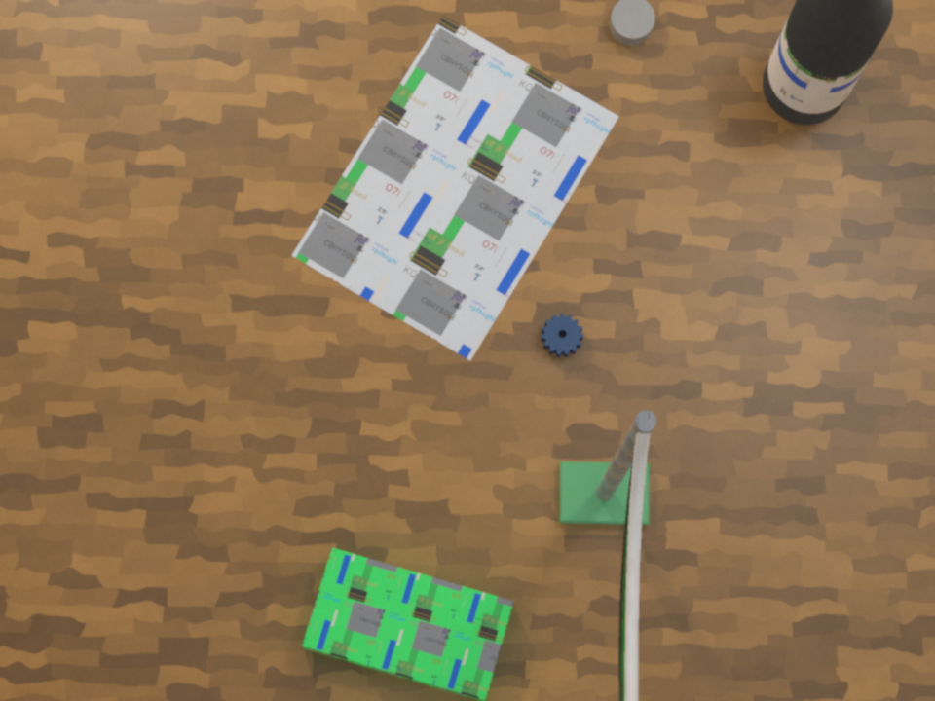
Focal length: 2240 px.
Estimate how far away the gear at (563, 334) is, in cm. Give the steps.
True span: about 4.1 cm
Opposite edges: (540, 337), (581, 333)
Span in pixels = sqrt((581 - 540)^2 + (337 - 333)^2) = 41 px
Depth = focal length * true span / span in pixels = 2240 * 4.1 / 41 = 224.0 cm
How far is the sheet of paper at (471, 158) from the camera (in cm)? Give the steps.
True span: about 29.6 cm
Opposite edges: (380, 308), (528, 65)
Span in pixels = sqrt((528 - 380)^2 + (308 - 65)^2) = 285 px
Depth = focal length * true span / span in pixels = 2240 * 29.6 / 285 = 232.6 cm
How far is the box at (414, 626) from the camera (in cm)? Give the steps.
True span: about 18.2 cm
Opposite edges: (317, 598), (499, 651)
Span in pixels = sqrt((499 - 317)^2 + (651 - 598)^2) = 190 px
Depth = focal length * true span / span in pixels = 2240 * 18.2 / 190 = 214.6 cm
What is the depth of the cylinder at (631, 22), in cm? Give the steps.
True span: about 4.5 cm
Opposite edges: (610, 22), (654, 22)
Span in pixels = 654 - 610 = 44 px
Depth = focal length * true span / span in pixels = 2240 * 4.5 / 44 = 229.1 cm
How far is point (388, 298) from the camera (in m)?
2.249
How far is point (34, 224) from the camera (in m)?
2.259
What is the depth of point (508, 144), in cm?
228.2
